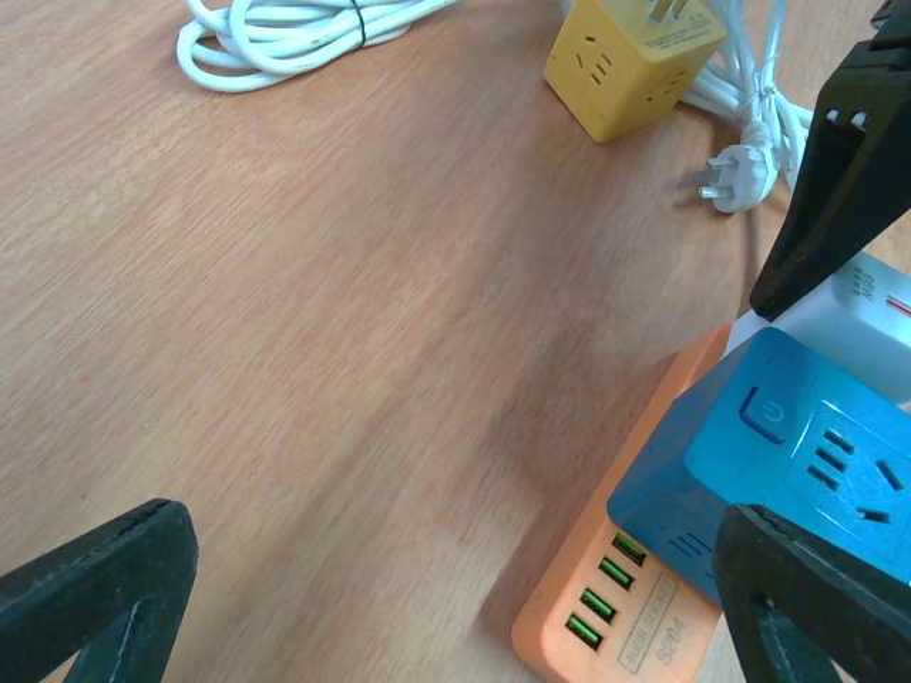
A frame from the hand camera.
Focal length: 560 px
Question: When handing tools across in bottom-to-top image order, which of the loose white plug located at 740,177 or the yellow cube adapter located at 634,59 passes over last?
Answer: The yellow cube adapter.

Question: In photo terms, if a rope tied to the yellow cube adapter located at 634,59 is pulled rightwards, does the yellow cube adapter located at 634,59 move toward the centre or away from the centre?
Answer: Away from the centre.

